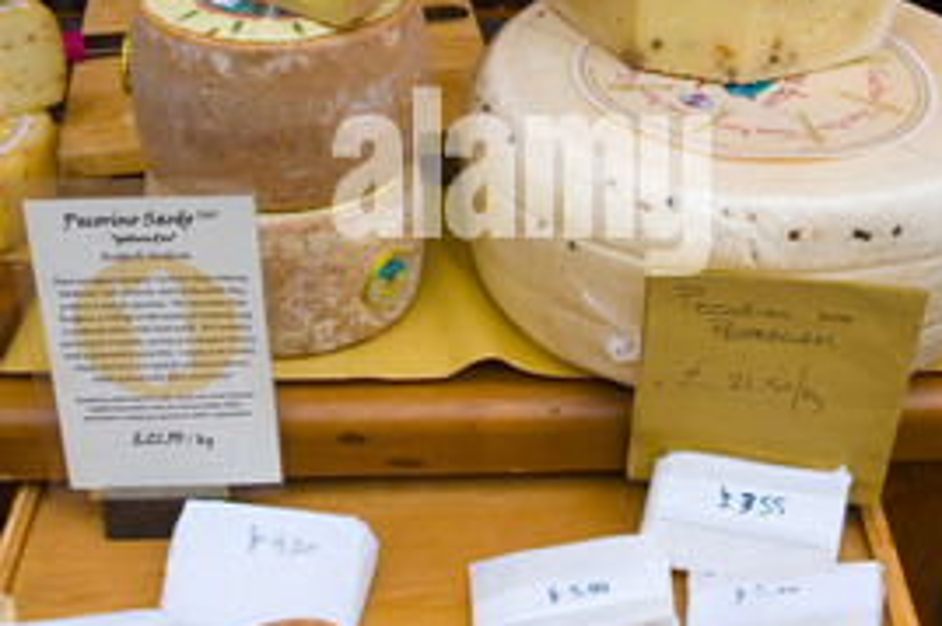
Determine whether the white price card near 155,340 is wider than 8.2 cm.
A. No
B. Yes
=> B. Yes
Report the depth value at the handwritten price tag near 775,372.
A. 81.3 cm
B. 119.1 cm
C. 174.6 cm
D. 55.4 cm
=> B. 119.1 cm
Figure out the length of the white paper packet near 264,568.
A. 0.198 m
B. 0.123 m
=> B. 0.123 m
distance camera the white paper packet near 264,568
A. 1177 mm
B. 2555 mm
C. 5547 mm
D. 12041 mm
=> A. 1177 mm
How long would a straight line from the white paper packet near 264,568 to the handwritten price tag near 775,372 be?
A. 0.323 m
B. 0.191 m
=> A. 0.323 m
